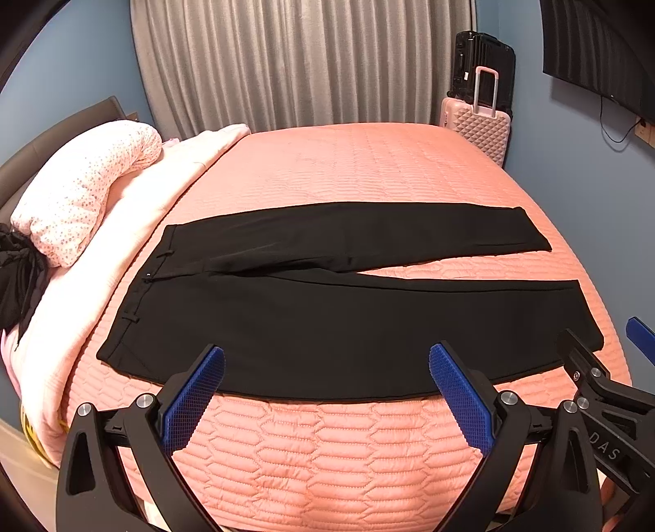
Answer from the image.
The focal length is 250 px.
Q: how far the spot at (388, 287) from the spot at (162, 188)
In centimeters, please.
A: 85.7 cm.
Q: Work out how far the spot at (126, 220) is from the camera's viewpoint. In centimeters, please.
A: 62.0 cm.
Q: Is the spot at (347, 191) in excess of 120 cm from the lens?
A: No.
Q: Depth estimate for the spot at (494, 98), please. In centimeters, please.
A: 101.0 cm.
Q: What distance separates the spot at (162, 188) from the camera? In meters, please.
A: 0.745 m.
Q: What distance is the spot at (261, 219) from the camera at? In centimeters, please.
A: 60.9 cm.
